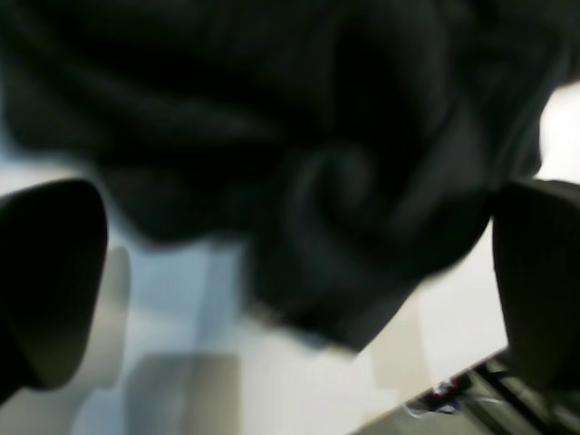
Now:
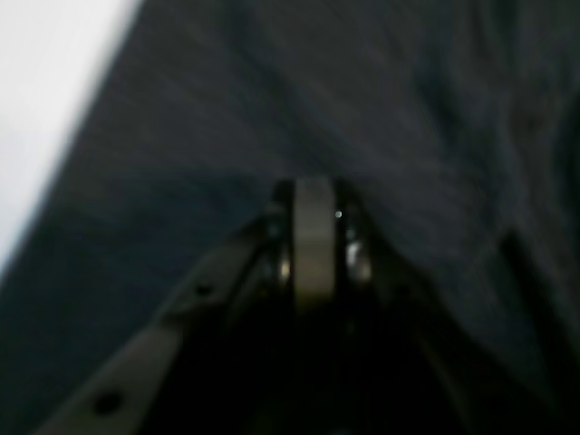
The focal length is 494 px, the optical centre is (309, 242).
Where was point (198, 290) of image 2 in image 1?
on the gripper
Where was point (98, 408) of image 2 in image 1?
on the gripper
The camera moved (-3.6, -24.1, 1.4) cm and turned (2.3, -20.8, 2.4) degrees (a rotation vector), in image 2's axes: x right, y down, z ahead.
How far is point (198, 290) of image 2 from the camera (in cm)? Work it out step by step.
Match in image 1: it moves with the camera, so can't triangulate
Depth by eye ≈ 8.9 cm
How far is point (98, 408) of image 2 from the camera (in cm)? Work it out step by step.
Match in image 1: it moves with the camera, so can't triangulate
Depth by eye ≈ 6.2 cm
